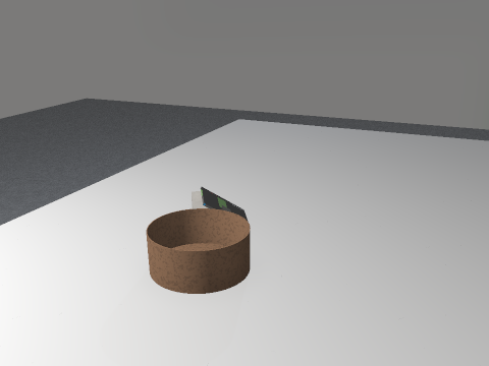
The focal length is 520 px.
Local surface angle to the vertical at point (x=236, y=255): 1 deg
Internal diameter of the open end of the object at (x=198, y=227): 0.17 metres
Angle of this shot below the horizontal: 19 deg
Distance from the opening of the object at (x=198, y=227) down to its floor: 0.07 metres
